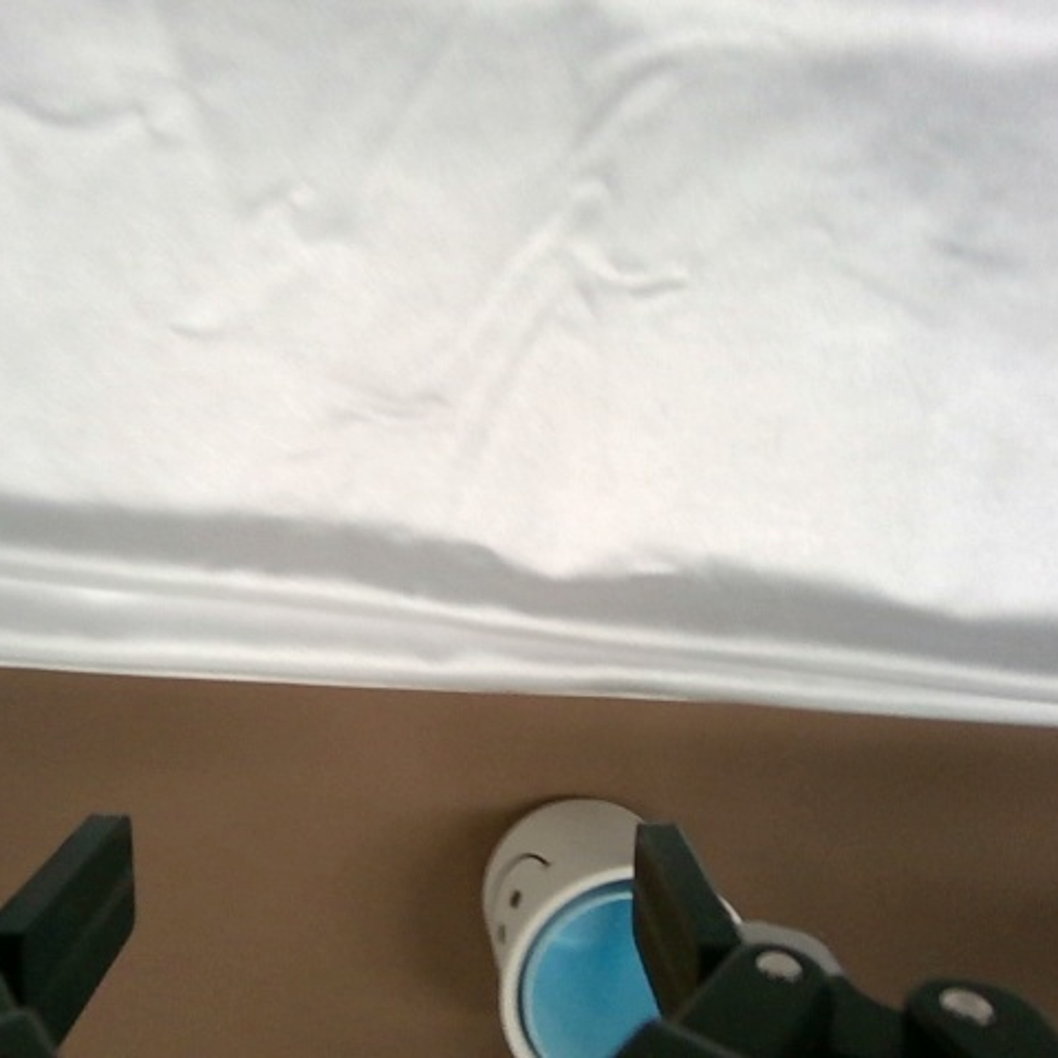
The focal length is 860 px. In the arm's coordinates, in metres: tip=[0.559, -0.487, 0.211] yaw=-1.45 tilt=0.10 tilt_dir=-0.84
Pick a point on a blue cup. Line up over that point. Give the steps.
Blue cup: at (594, 997)
Spot straight below the gripper: (376, 669)
Error right in the image ≈ 0.073 m
Error up in the image ≈ -0.105 m
Image right, in the arm's axes = (cos(yaw), sin(yaw)) = (cos(-1.45), sin(-1.45)) = (0.121, -0.993)
Image up, in the arm's axes = (-sin(yaw), cos(yaw)) = (0.993, 0.121)
Move = error right * image right + error up * image up = 0.073 * (0.121, -0.993) + (-0.105) * (0.993, 0.121) = (-0.095, -0.085) m
New position = tip + move = (0.559, -0.487) + (-0.095, -0.085) = (0.464, -0.572) m
Distance to move = sqrt((-0.095)^2 + (-0.085)^2) = 0.127 m
Lined up before moving (within 0.02 m)? 0.127 >= 0.02, so no
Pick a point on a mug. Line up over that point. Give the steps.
Mug: at (547, 867)
Spot straight below the gripper: (376, 669)
Error right in the image ≈ 0.064 m
Error up in the image ≈ -0.072 m
Image right, in the arm's axes = (cos(yaw), sin(yaw)) = (cos(-1.45), sin(-1.45)) = (0.121, -0.993)
Image up, in the arm's axes = (-sin(yaw), cos(yaw)) = (0.993, 0.121)
Move = error right * image right + error up * image up = 0.064 * (0.121, -0.993) + (-0.072) * (0.993, 0.121) = (-0.064, -0.072) m
New position = tip + move = (0.559, -0.487) + (-0.064, -0.072) = (0.495, -0.559) m
Distance to move = sqrt((-0.064)^2 + (-0.072)^2) = 0.096 m
Lined up before moving (within 0.02 m)? 0.096 >= 0.02, so no
